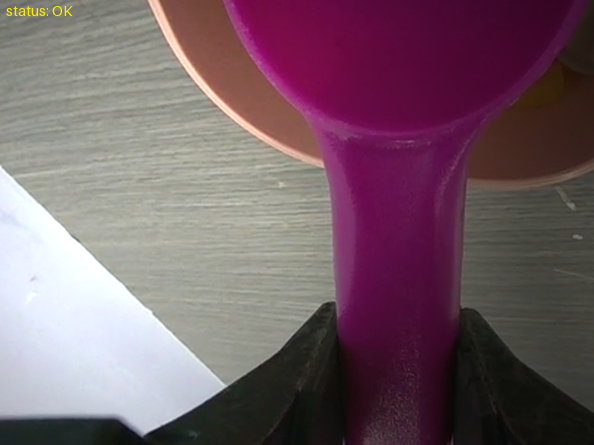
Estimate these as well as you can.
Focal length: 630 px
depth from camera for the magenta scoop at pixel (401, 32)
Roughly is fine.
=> 0.09 metres
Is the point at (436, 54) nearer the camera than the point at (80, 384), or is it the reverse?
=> the point at (436, 54)
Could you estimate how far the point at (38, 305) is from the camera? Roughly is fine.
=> 0.42 metres
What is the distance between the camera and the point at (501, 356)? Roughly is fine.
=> 0.10 metres
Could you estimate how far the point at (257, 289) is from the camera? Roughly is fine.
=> 0.30 metres
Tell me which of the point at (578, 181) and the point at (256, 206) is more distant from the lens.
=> the point at (256, 206)
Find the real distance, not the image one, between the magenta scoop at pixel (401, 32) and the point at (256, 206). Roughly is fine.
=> 0.16 metres
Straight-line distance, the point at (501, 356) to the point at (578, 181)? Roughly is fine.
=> 0.09 metres
